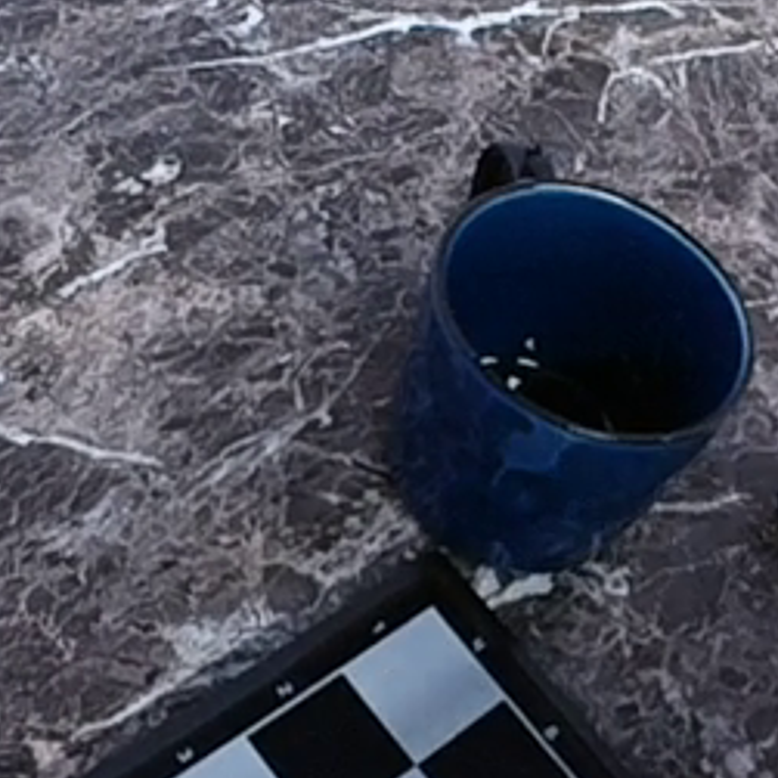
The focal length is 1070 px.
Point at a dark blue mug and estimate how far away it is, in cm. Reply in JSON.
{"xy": [571, 373], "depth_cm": 34.9}
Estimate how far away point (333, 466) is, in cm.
33.0
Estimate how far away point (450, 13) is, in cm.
46.8
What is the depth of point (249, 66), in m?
0.42
